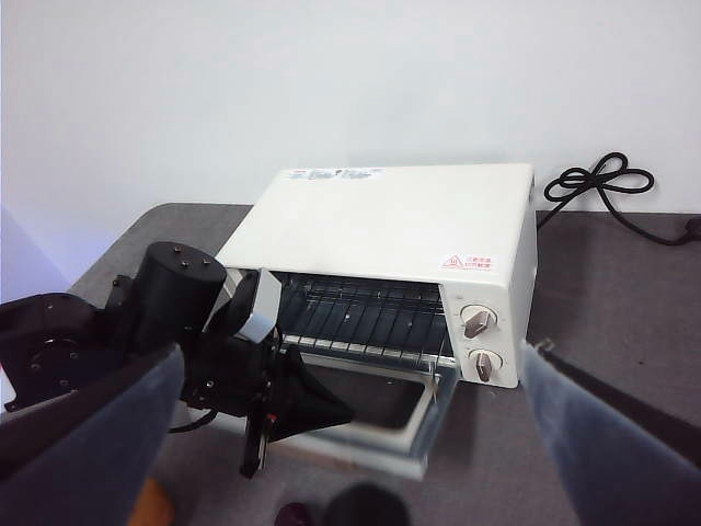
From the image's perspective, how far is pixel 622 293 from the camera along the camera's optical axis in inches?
26.46

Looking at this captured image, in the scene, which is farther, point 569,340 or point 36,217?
point 36,217

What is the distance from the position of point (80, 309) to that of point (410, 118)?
1.946 feet

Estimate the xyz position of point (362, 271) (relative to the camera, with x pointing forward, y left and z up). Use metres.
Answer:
(0.530, -0.003, -0.011)

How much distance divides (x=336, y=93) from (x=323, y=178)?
195 mm

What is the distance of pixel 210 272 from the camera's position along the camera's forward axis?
1.148ft

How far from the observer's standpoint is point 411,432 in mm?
598

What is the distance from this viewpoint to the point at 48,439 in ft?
0.263

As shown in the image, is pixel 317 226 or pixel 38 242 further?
pixel 38 242

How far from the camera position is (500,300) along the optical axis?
0.480 metres

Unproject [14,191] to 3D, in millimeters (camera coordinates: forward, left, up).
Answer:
(1345, 935, 191)

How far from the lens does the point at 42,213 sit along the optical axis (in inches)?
54.34

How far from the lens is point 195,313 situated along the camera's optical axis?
1.134 feet

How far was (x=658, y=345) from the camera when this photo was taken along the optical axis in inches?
23.77

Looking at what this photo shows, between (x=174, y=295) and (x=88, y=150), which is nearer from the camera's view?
(x=174, y=295)

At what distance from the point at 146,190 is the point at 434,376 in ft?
2.813

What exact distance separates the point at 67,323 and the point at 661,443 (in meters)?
0.335

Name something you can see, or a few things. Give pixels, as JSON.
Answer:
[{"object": "wire rack", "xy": [362, 319]}]
